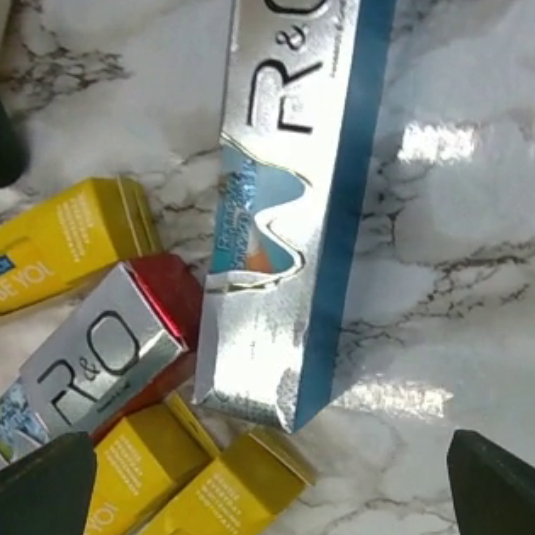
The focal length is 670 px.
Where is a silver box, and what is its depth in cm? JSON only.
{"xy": [291, 172], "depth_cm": 23.3}
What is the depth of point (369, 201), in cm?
26.4
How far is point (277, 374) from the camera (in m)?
0.252
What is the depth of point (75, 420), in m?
0.298
